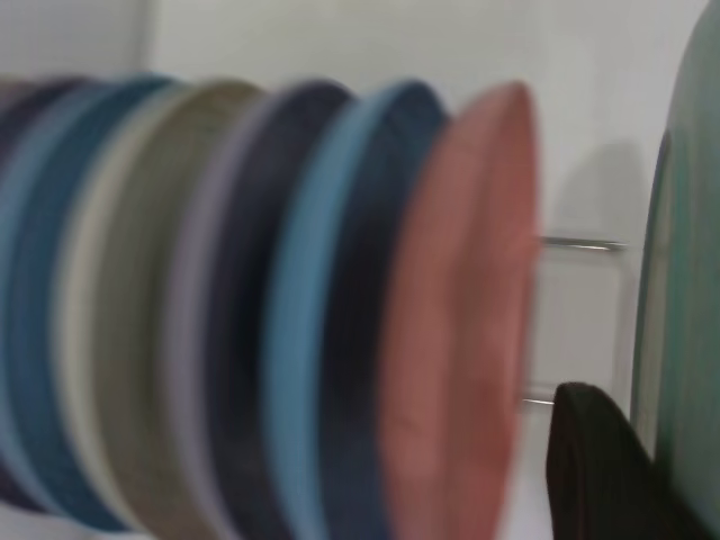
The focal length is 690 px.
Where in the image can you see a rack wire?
(581, 244)

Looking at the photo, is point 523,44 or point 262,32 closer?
point 523,44

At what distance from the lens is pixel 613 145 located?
1.186 ft

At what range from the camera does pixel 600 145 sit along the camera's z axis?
36.3cm

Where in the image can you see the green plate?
[689, 281]

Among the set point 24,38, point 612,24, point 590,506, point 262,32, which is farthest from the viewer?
point 24,38

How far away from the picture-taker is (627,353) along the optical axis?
0.364 m

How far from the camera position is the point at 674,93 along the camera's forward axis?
1.137 feet

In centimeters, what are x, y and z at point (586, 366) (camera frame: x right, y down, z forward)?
(11.7, 4.7, 36.9)

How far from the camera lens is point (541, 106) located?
1.213ft

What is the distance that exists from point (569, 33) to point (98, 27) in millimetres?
284

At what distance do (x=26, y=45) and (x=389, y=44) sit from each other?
9.42 inches

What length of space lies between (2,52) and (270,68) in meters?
0.186

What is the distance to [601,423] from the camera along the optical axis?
4.33 inches

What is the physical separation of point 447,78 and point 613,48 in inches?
3.41

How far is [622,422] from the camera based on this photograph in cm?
11.3

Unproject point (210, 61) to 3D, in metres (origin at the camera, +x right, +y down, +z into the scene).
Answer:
(-0.094, -0.130, 0.417)

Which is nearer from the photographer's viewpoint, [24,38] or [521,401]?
[521,401]

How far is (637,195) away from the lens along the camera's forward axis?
35.9 cm
